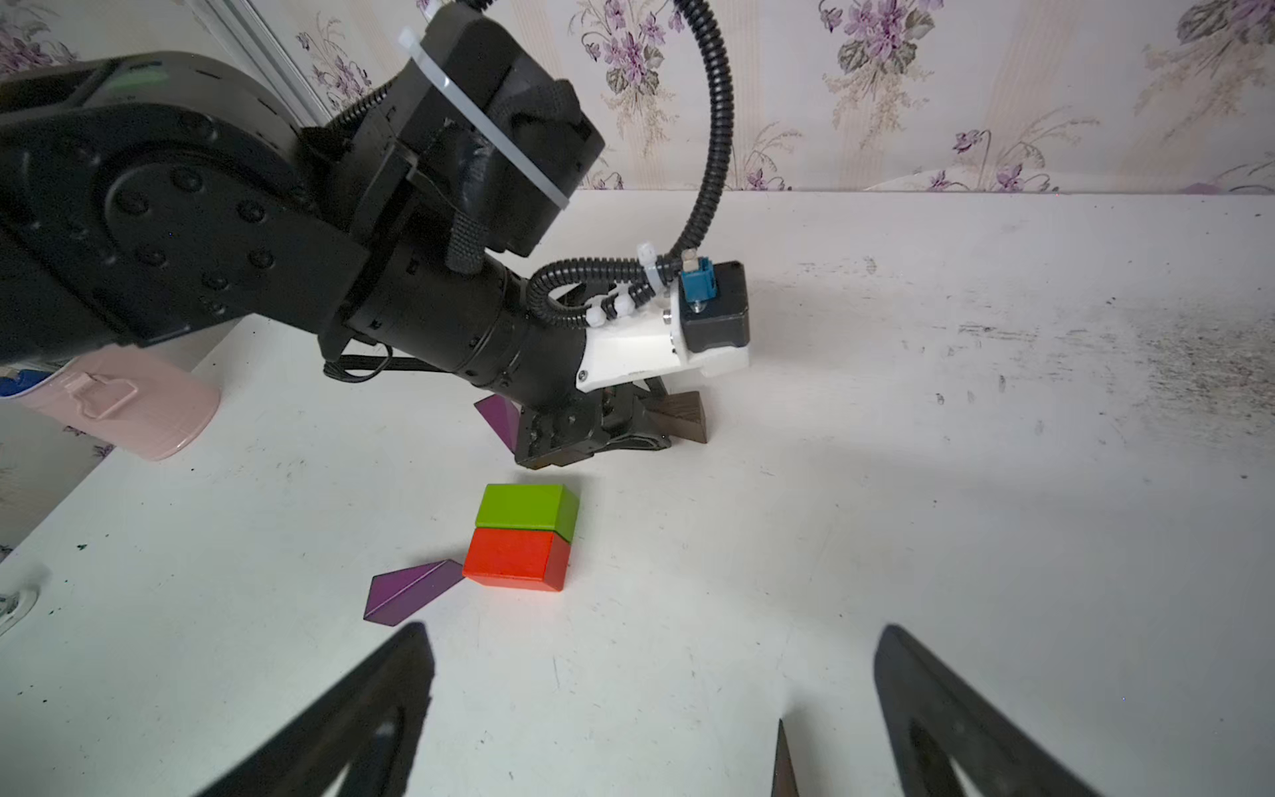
length (the red block at (x=515, y=557)) (centimeters): 6.6
the green block at (x=538, y=507) to the red block at (x=515, y=557) straight line (centimeters): 3.2
the red block at (x=515, y=557) camera depth (centimeters): 28.6
